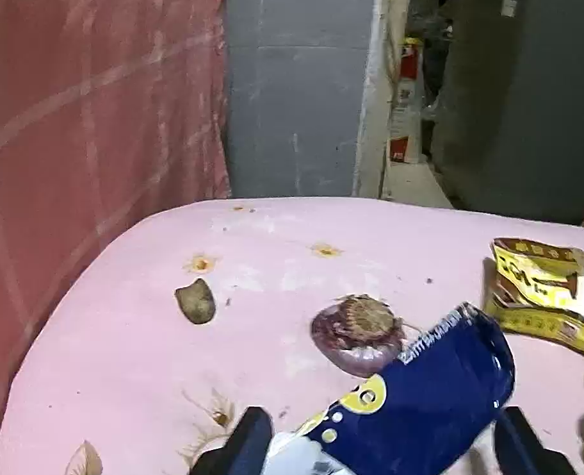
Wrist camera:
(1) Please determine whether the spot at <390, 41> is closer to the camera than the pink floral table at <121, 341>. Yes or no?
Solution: No.
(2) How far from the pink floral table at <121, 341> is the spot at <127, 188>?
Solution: Roughly 167 mm.
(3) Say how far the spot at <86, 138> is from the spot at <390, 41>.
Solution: I'd say 456 mm.
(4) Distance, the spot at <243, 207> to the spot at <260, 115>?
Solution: About 379 mm apart.
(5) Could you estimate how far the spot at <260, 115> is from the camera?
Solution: Roughly 596 mm from the viewpoint.
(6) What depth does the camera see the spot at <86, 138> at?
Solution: It's about 236 mm away.
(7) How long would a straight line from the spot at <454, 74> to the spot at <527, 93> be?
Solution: Looks like 419 mm.
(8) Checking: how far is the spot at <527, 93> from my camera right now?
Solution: The camera is 830 mm from the spot at <527, 93>.
